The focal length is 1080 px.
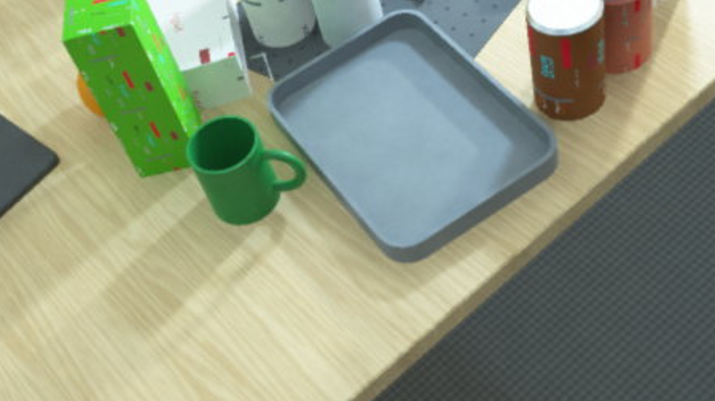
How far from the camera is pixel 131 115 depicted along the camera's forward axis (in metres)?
1.010

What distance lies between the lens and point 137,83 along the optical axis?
979mm

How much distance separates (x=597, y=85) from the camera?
3.240 ft

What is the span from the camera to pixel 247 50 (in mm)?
1162

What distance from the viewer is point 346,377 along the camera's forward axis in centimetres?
90.4

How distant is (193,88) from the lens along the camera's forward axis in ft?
3.595
